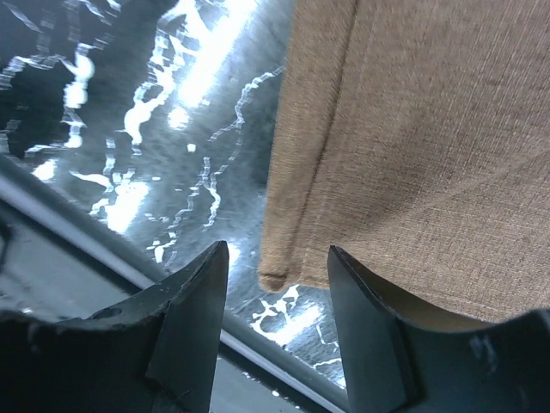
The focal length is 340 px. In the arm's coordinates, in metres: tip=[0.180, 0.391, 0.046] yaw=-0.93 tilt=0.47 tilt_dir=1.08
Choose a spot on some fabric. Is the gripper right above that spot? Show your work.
Fabric: pixel (411, 154)
Spot straight below the gripper: (285, 226)
Error right in the image ≈ 0.054 m
Error up in the image ≈ 0.041 m
Image right, in the arm's axes = (cos(yaw), sin(yaw)) = (cos(-0.93), sin(-0.93)) = (0.598, -0.802)
Image up, in the arm's axes = (-sin(yaw), cos(yaw)) = (0.802, 0.598)
Move = error right × image right + error up × image up = 0.054 × (0.598, -0.802) + 0.041 × (0.802, 0.598) = (0.065, -0.019) m
New position = tip + move = (0.180, 0.391) + (0.065, -0.019) = (0.245, 0.372) m
Length of the move = √(0.065² + (-0.019)²) = 0.068 m
Lined up (within 0.02 m)? 0.068 ≥ 0.02, so no
